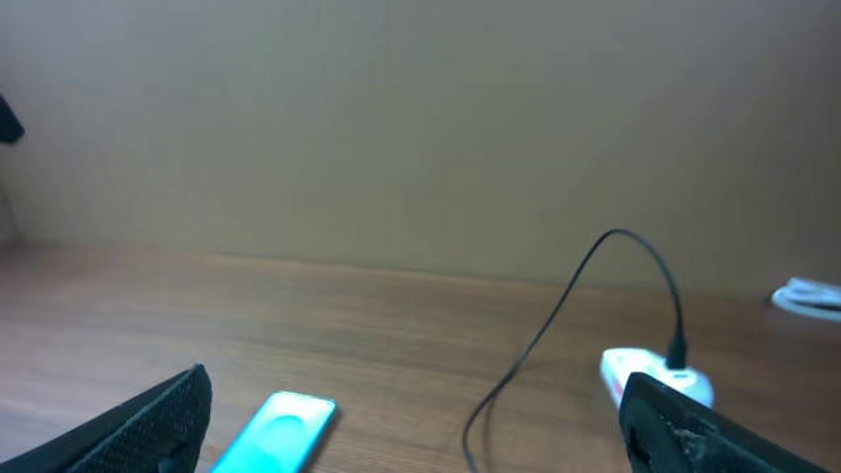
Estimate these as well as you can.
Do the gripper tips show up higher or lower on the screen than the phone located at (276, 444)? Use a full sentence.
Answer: The gripper tips are higher in the image.
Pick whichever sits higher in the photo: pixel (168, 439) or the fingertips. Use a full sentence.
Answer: The fingertips are higher in the photo.
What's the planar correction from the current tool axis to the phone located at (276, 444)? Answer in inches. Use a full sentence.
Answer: Aligning the claw with the phone located at (276, 444) in the end effector's frame takes 4.6 in left and 9.2 in down.
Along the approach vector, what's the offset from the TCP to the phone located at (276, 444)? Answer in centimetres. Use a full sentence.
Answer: The axial distance from the jaws to the phone located at (276, 444) is 17.7 cm.
